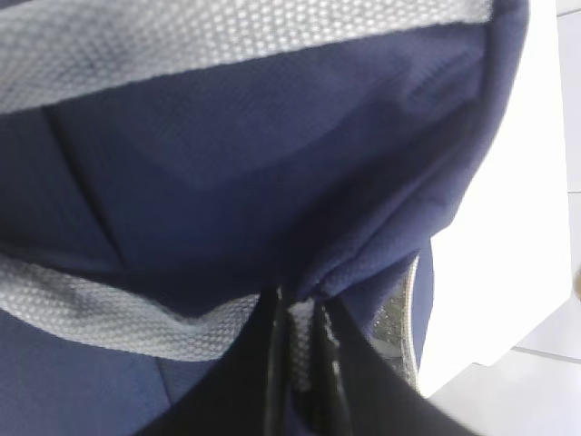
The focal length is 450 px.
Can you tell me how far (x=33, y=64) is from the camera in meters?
0.087

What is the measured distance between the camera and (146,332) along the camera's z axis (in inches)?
4.80

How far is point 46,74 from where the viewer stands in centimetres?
9.0

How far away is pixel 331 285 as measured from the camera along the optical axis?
0.373 ft

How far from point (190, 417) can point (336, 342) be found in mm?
33

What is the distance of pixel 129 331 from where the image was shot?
0.396ft

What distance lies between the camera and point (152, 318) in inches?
4.88

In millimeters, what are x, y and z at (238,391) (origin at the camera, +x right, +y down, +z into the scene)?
(-8, 30, 72)

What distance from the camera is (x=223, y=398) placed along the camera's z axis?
0.229 feet

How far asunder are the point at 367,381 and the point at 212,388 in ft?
0.084

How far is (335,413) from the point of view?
0.219ft

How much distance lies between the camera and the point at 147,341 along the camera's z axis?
122 millimetres

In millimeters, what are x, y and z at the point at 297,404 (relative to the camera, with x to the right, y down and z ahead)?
(2, 46, 102)

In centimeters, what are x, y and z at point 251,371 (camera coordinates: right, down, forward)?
(-0.7, 2.9, 7.8)

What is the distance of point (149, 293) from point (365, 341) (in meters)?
0.069
